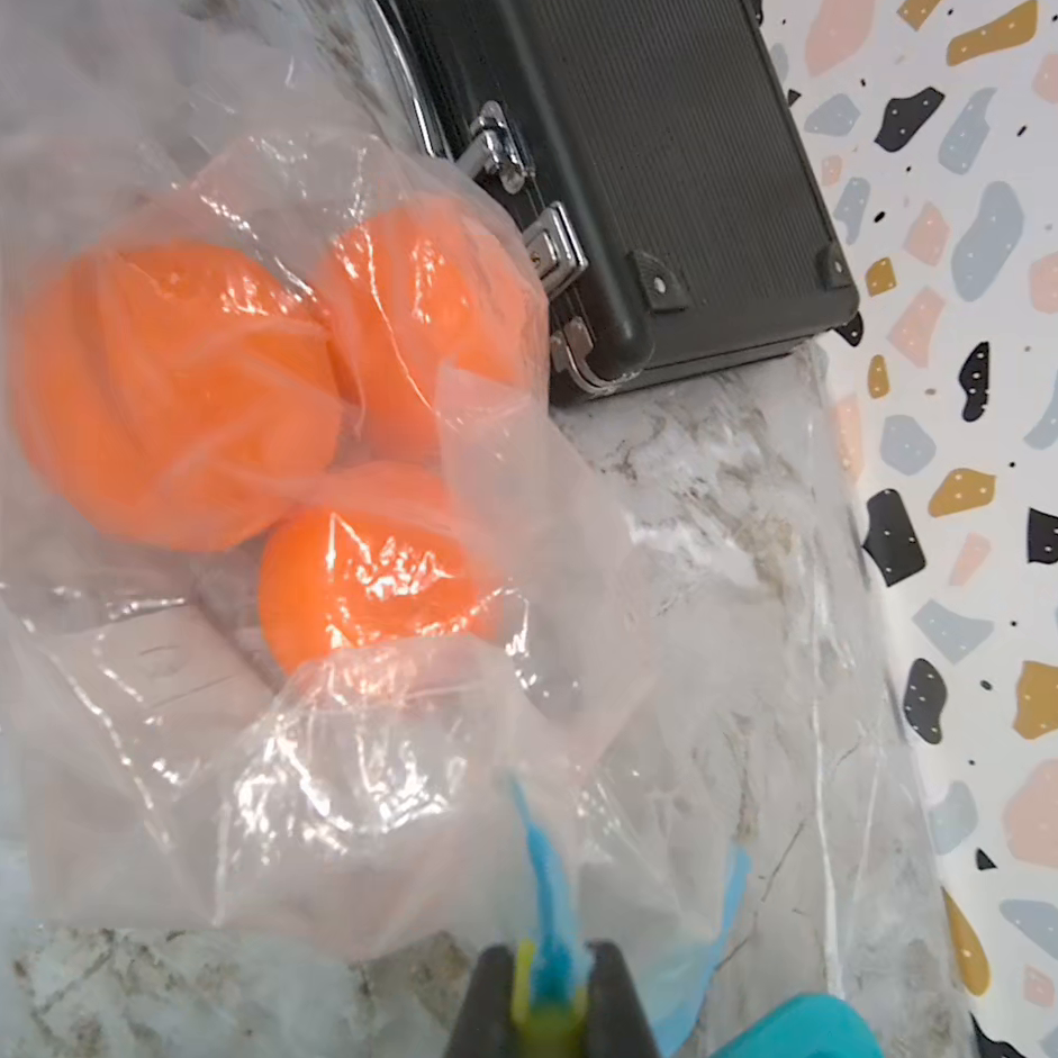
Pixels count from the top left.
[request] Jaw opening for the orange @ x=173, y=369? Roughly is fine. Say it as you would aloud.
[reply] Eight centimetres
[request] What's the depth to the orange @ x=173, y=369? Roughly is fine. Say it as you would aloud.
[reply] Eighteen centimetres
